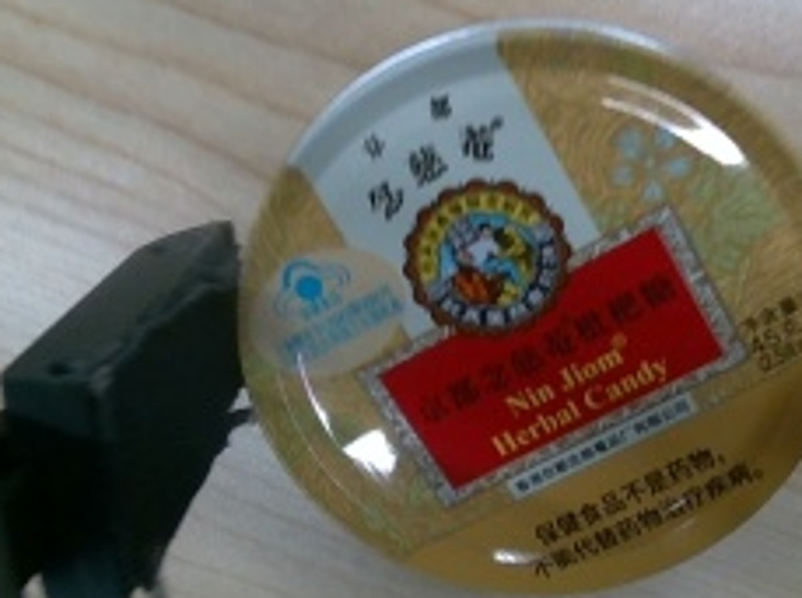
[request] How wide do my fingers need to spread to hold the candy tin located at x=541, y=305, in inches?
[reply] Something like 2.4 in.
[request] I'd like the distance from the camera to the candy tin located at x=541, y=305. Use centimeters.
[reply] I'd estimate 7.6 cm.
